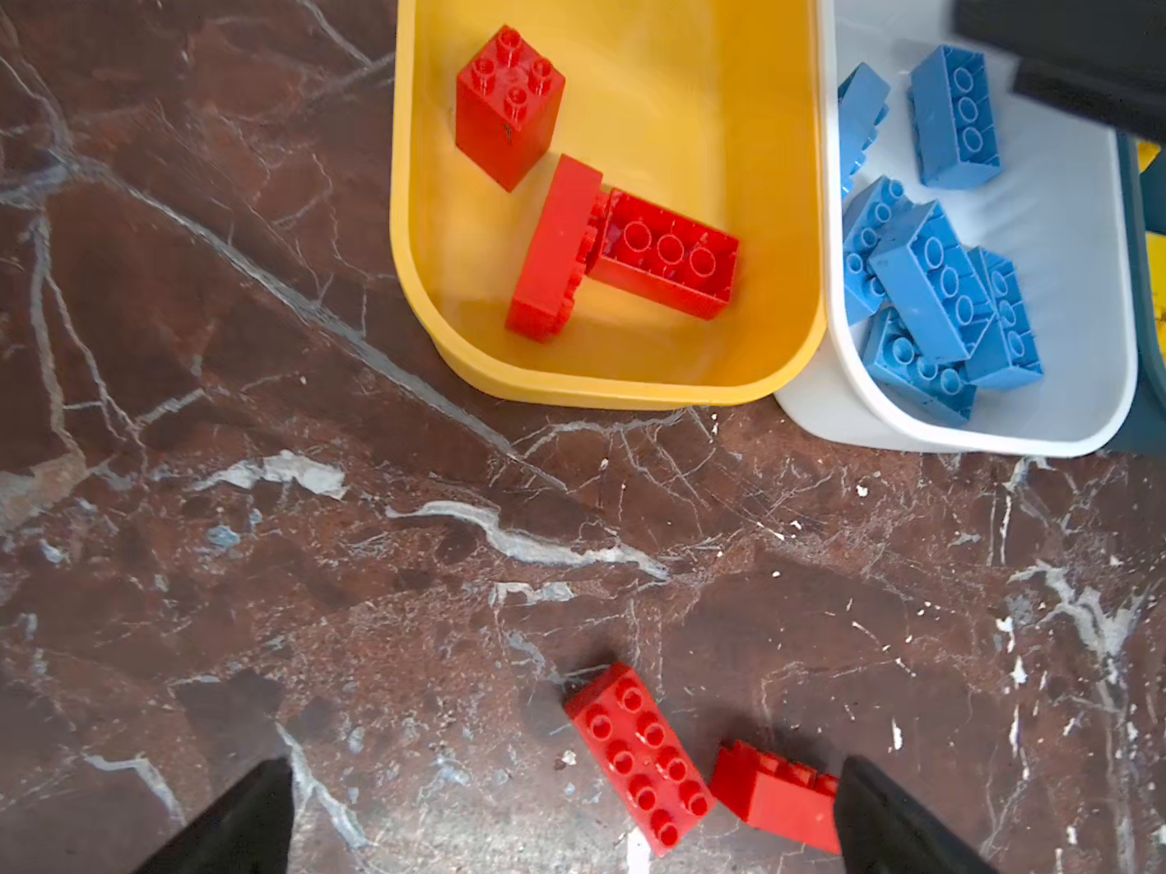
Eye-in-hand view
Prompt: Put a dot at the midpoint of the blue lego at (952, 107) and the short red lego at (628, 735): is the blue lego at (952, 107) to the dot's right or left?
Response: right

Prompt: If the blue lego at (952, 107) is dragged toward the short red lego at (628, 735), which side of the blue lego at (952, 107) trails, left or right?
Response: right

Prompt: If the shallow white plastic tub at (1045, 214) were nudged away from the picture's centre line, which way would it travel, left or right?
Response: right

